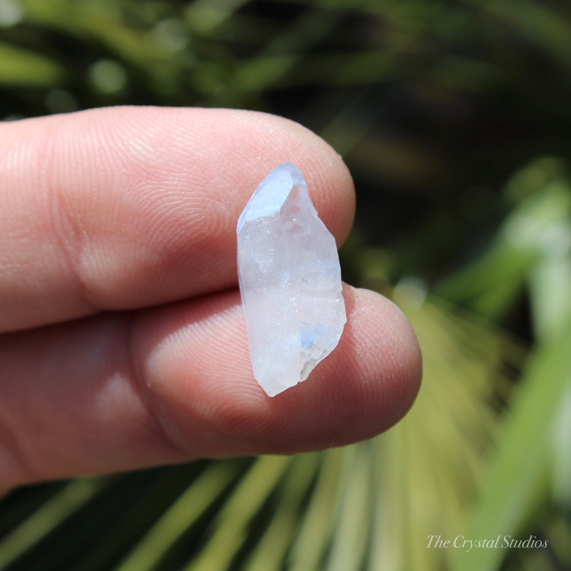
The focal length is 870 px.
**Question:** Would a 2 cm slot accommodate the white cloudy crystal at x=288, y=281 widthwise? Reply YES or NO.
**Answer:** YES

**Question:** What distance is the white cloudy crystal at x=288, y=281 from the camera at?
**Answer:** 8.2 cm

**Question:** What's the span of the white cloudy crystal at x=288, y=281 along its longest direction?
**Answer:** 2.1 cm

